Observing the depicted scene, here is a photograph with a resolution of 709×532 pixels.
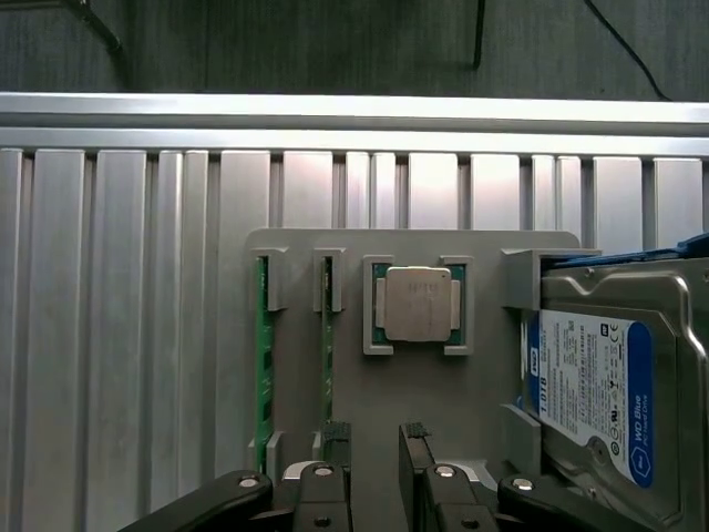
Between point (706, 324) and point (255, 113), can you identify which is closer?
point (706, 324)

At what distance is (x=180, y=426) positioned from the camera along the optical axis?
0.27 meters

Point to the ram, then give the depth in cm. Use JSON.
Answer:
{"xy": [328, 345], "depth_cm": 25.3}

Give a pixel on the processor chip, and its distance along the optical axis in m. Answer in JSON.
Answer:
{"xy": [419, 303], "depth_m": 0.253}

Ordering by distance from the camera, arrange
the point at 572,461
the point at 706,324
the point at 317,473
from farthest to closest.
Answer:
the point at 572,461 → the point at 706,324 → the point at 317,473

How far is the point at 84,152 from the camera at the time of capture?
277mm

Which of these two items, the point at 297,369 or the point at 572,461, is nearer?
the point at 572,461

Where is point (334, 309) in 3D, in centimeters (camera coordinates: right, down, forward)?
(-1.1, 2.2, 24.4)

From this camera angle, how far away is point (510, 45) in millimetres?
1154

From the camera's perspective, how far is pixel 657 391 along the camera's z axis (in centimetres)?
14.6

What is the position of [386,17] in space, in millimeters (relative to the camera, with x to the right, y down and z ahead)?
(86, -672, 1146)

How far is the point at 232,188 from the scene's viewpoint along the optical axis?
27.6 cm

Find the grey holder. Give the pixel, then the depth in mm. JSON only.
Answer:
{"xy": [300, 256], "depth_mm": 269}

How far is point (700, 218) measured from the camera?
10.99 inches

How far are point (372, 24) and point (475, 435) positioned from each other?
1155 millimetres

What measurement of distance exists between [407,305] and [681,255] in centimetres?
13.8

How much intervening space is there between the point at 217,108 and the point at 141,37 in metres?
1.09

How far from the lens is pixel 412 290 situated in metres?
0.25

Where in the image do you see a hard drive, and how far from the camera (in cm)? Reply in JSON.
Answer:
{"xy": [598, 389], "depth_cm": 18.0}

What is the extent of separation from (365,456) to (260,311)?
10.9 cm

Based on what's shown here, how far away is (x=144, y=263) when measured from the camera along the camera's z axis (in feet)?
0.90
